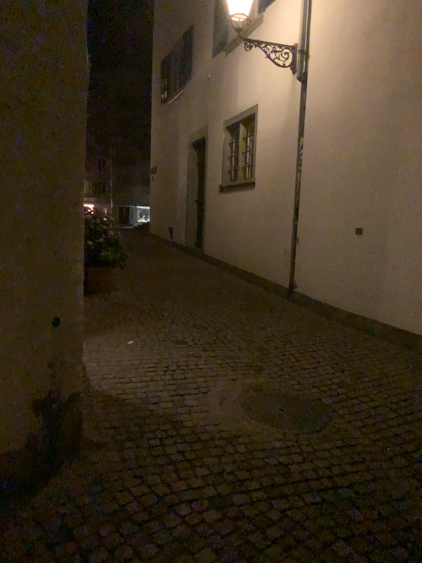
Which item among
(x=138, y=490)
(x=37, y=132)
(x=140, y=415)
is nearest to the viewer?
(x=37, y=132)

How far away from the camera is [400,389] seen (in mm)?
4020

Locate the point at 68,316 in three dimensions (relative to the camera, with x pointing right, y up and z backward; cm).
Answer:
(-80, -23, -262)

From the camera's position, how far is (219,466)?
111 inches

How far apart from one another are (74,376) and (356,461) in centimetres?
185

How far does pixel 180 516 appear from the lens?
2.34 metres

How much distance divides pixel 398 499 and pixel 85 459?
5.93 ft

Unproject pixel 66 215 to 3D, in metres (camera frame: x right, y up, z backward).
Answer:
(-0.78, 0.32, -2.52)

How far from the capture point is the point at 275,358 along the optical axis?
15.6 feet

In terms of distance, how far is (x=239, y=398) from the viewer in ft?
12.6

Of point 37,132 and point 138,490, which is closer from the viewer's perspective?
point 37,132

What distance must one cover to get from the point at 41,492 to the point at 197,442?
102cm

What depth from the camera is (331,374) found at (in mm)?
4387

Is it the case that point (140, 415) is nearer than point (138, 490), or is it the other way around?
point (138, 490)

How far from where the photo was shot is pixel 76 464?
2.73m

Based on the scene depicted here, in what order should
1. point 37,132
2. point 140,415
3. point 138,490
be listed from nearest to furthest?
1. point 37,132
2. point 138,490
3. point 140,415

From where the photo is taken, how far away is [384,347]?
4.97 m

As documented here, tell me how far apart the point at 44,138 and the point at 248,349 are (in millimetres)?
3235

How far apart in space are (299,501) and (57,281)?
1.77 metres

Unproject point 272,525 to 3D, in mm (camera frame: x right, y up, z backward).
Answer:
(309, -1240, -2320)

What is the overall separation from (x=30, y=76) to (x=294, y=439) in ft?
8.95

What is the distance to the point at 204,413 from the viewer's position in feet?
11.5
